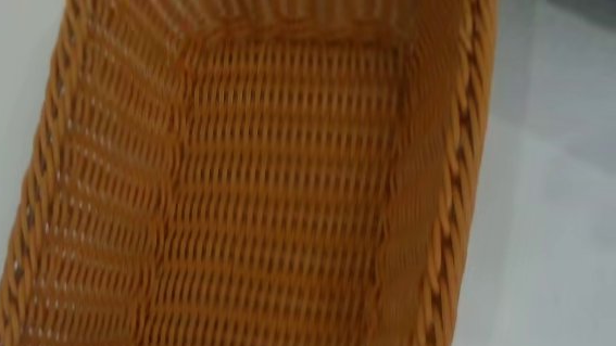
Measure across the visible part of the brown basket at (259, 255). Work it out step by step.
Actual size: about 19.5 cm
Opposite edges: (8, 255), (466, 255)
Size in the image = 466 - 8 = 458 px
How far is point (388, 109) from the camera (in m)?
0.375
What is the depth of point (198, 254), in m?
0.379
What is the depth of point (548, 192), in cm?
37.1
